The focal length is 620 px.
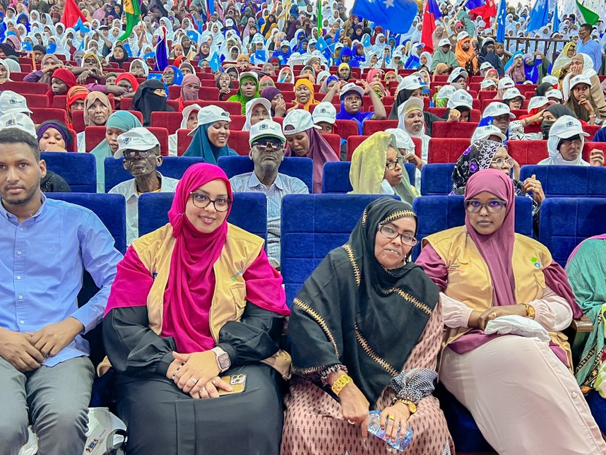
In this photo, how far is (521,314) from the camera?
196 centimetres

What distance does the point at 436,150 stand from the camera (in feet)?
13.5

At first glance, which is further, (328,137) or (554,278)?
(328,137)

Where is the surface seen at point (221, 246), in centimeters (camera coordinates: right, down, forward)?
(-25, 6, 194)

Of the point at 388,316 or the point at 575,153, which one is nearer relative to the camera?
the point at 388,316

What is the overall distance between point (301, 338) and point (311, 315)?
0.23ft

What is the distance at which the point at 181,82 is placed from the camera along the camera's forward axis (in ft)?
27.1

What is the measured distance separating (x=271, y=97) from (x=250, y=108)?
1077 millimetres

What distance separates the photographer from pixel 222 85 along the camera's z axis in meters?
7.09

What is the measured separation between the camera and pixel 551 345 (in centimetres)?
190

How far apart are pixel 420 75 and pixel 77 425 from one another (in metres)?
7.09

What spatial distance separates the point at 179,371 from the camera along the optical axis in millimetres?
1691

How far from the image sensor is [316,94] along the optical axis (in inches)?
297

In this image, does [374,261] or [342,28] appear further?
[342,28]

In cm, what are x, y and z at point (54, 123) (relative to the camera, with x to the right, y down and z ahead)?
(-145, -60, 363)

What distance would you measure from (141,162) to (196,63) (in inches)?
333

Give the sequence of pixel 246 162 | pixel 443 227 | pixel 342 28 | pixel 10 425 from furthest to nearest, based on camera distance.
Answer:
pixel 342 28, pixel 246 162, pixel 443 227, pixel 10 425

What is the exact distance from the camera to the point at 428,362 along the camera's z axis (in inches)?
72.5

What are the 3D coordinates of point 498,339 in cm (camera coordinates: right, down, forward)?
(57, 32, 181)

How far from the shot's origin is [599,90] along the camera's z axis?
6.09 m

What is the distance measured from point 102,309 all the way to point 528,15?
53.8 feet

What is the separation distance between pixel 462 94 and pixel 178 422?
189 inches

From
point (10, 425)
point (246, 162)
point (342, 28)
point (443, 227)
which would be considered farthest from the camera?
point (342, 28)
